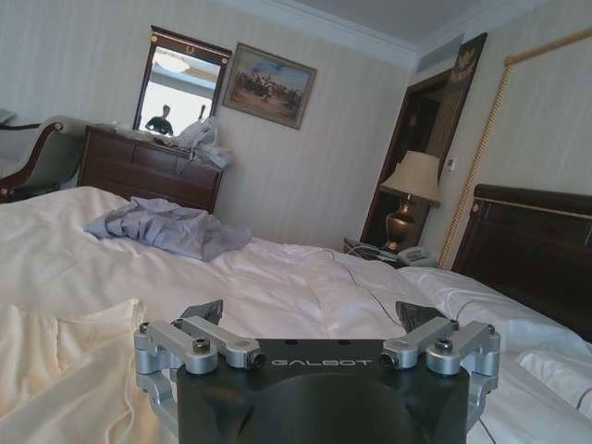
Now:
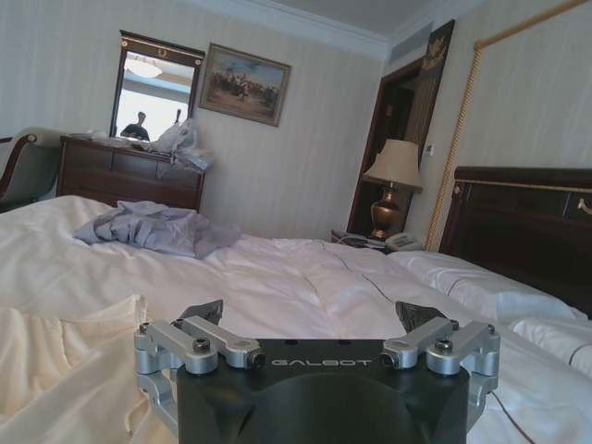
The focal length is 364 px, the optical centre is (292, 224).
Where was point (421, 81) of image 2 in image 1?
[447, 94]
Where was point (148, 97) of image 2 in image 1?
[174, 91]
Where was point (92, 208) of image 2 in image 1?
[108, 201]
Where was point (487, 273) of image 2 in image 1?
[499, 297]
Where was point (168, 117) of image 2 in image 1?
[192, 112]
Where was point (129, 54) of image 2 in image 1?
[158, 48]
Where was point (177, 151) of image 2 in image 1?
[197, 147]
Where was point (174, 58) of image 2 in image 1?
[201, 56]
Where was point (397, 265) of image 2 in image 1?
[406, 282]
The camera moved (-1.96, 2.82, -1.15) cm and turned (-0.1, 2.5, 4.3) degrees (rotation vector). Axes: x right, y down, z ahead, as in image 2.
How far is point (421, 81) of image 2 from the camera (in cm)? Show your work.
Match in image 1: (447, 94)
Lens distortion: small
Corrected for the turn = (447, 94) rotated by (0.1, -2.5, -4.3) degrees = (419, 85)
Parallax in y = 85 - 81 = 4 px, too small to triangulate
Depth by eye ≈ 287.9 cm
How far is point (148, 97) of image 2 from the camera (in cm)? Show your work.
Match in image 1: (174, 91)
Lens distortion: small
Corrected for the turn = (174, 91) rotated by (0.1, -2.5, -4.3) degrees = (146, 98)
Parallax in x = 146 - 148 = -2 px, too small to triangulate
Depth by eye ≈ 337.4 cm
